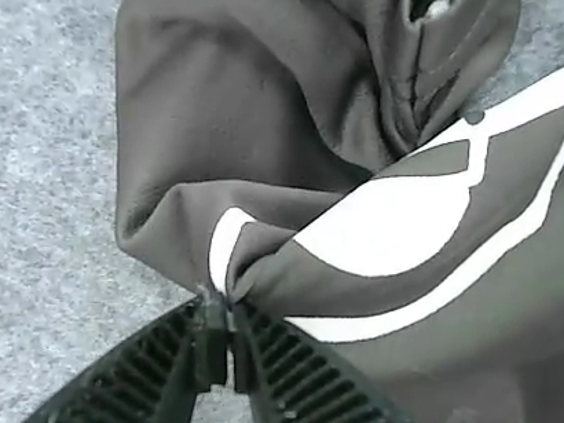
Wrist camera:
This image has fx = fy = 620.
Tell me how much more distant point (28, 356) is than point (255, 66).
(1) 2.9 centimetres
(2) 10.3 centimetres
(3) 1.5 centimetres
(4) 5.5 centimetres
(1) 2.9 centimetres
what is distance of point (350, 379) to the camera
(1) 5.1 centimetres
(2) 9.8 centimetres
(3) 2.6 centimetres
(2) 9.8 centimetres
Camera-to-point (193, 156) range?
(1) 23.8 centimetres
(2) 15.2 centimetres
(3) 9.8 centimetres
(2) 15.2 centimetres
How far away from the viewer does point (150, 106) sit?
(1) 31.7 centimetres
(2) 7.2 centimetres
(3) 15.1 centimetres
(3) 15.1 centimetres
Measure how far point (150, 106) and point (326, 115) are from each other.
(1) 4.3 centimetres
(2) 6.6 centimetres
(3) 10.2 centimetres
(4) 2.8 centimetres
(1) 4.3 centimetres
Camera-to-point (326, 115) range?
(1) 15.3 centimetres
(2) 24.8 centimetres
(1) 15.3 centimetres
Estimate the true distance between point (28, 356) and point (255, 66).
(1) 33.8 centimetres
(2) 10.5 centimetres
(3) 18.9 centimetres
(4) 60.6 centimetres
(2) 10.5 centimetres
how far is it point (193, 156) to point (222, 124)
1.1 centimetres
